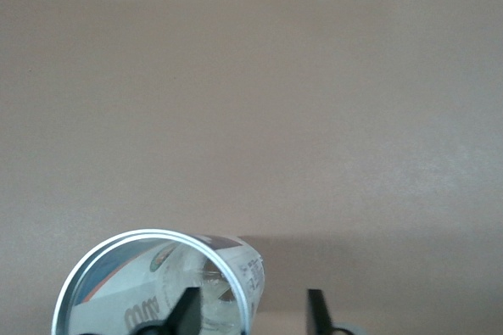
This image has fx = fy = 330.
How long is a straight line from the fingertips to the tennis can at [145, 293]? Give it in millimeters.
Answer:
84 mm
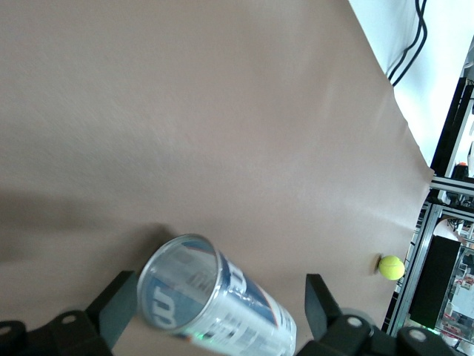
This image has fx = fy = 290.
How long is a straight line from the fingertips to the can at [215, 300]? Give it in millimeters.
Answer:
28 mm
